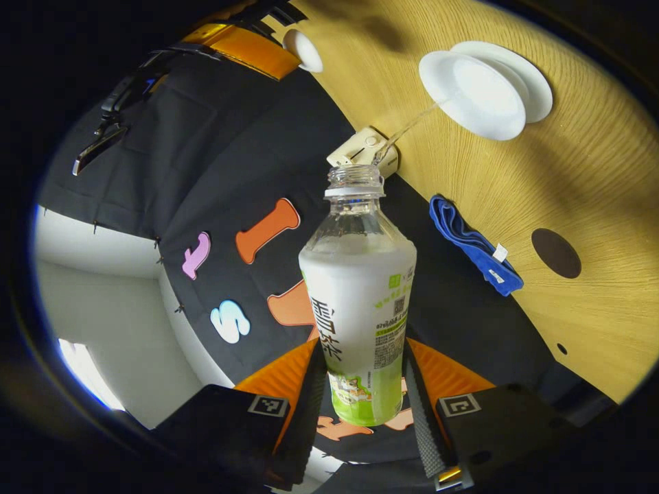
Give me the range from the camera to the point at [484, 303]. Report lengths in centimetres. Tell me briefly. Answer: Around 47.5 cm.
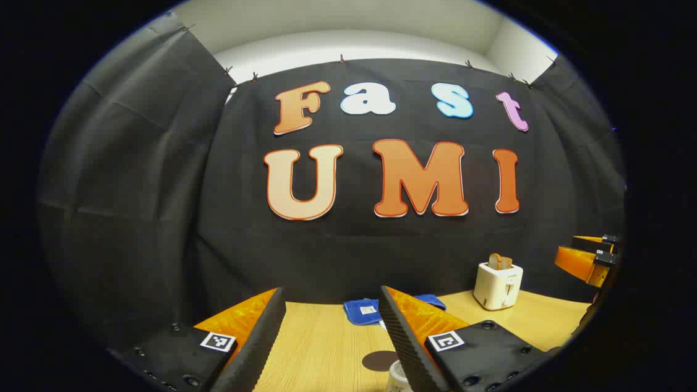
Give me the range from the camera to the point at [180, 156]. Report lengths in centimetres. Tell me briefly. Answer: Around 56.8 cm.
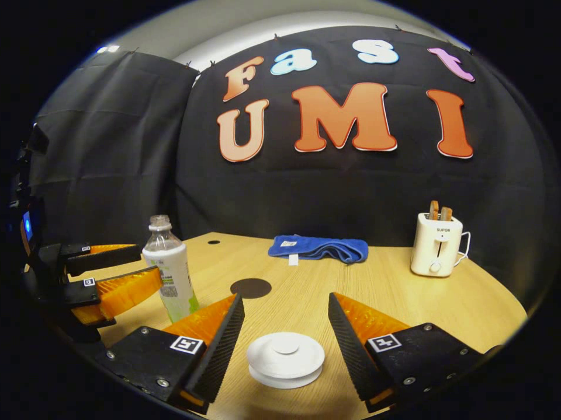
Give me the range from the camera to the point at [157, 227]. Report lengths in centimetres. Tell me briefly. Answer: Around 20.3 cm.
